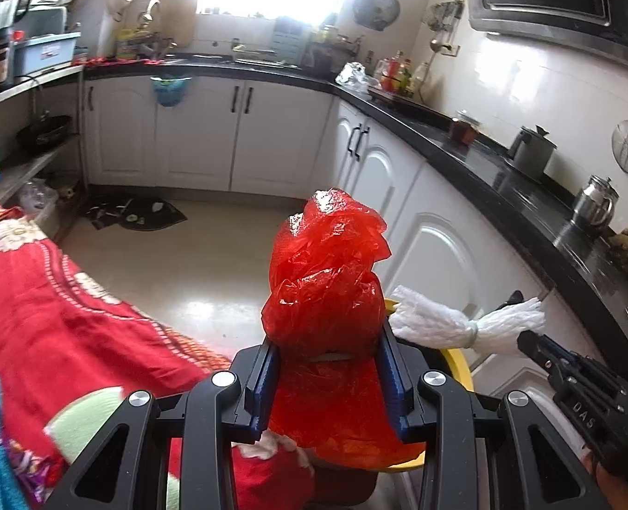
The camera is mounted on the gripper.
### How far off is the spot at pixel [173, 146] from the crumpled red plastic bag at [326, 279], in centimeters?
around 139.1 cm

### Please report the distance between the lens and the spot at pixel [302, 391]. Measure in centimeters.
around 10.3 cm

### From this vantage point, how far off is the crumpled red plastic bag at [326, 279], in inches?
around 3.9 in

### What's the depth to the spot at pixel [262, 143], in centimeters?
around 127.6 cm

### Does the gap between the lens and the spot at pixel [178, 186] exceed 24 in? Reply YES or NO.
YES

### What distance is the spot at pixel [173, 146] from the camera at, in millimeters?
around 1188 mm

